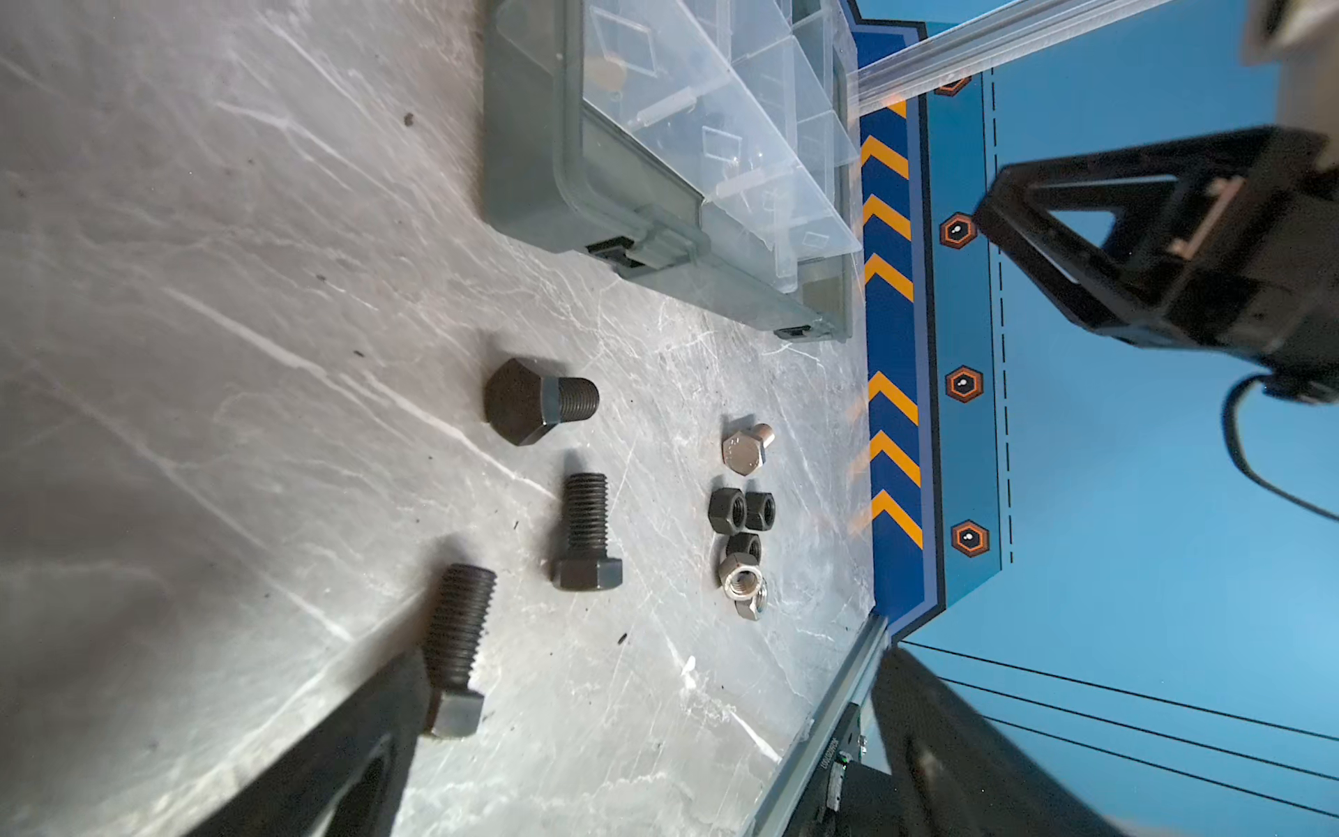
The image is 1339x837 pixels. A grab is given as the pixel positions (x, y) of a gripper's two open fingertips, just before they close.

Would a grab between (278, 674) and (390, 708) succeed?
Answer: No

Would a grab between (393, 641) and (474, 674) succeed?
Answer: Yes

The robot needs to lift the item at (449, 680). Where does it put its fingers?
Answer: [[384, 631], [488, 638]]

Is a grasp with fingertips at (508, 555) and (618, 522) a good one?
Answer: Yes

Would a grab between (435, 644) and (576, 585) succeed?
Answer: No

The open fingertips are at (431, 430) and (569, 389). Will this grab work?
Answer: Yes

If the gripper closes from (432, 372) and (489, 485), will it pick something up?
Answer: No

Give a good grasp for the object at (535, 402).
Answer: [[501, 292], [515, 513]]

